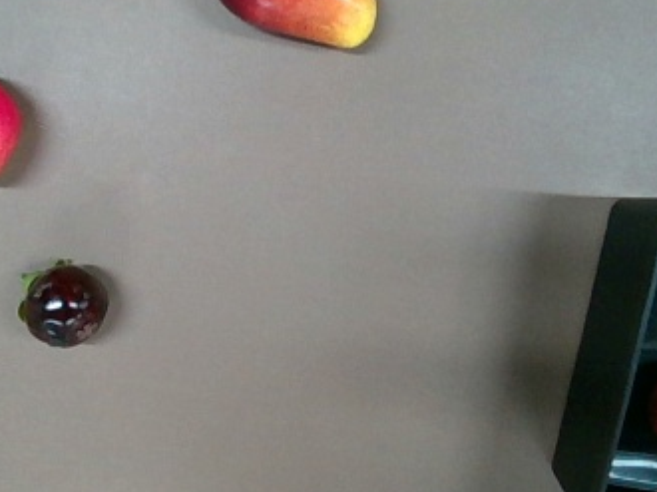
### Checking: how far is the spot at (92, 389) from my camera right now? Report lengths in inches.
Roughly 23.2in

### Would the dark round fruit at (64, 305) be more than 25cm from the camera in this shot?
Yes

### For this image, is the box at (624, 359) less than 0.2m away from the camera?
No

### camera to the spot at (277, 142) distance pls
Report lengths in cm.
Roughly 57.2cm

